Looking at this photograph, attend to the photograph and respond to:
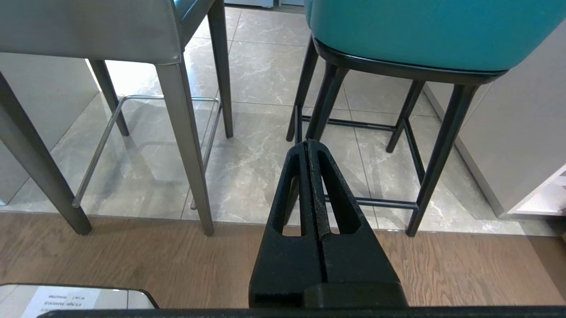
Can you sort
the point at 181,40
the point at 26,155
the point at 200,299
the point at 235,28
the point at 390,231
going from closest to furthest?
the point at 181,40, the point at 26,155, the point at 200,299, the point at 390,231, the point at 235,28

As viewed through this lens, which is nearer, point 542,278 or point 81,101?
point 542,278

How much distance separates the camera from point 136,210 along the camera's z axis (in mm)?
865

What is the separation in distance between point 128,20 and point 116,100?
26.43 inches

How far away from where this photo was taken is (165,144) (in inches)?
41.72

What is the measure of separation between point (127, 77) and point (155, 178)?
659 millimetres

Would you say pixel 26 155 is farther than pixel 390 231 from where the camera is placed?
No

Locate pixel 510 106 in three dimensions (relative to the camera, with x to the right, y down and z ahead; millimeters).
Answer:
(684, -157, 850)

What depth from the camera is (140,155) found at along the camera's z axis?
1.013 meters

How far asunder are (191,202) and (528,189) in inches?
38.51

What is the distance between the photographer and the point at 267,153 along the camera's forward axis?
1.076 metres

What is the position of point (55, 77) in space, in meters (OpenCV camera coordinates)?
(-0.804, -0.281, 0.991)

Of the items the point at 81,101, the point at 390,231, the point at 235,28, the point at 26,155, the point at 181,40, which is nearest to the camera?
the point at 181,40

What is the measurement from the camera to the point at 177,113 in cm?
53.0

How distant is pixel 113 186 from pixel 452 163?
1239 mm

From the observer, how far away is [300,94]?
0.943 m

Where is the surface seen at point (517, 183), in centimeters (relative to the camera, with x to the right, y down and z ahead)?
(67.5, 7.4, 81.6)

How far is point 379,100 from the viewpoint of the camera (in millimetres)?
1392

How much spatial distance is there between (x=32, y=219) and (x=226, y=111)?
2.154 feet

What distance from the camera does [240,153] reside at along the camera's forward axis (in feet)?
3.491

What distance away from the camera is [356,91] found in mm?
1425

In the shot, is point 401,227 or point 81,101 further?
point 81,101

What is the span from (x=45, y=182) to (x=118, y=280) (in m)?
0.296
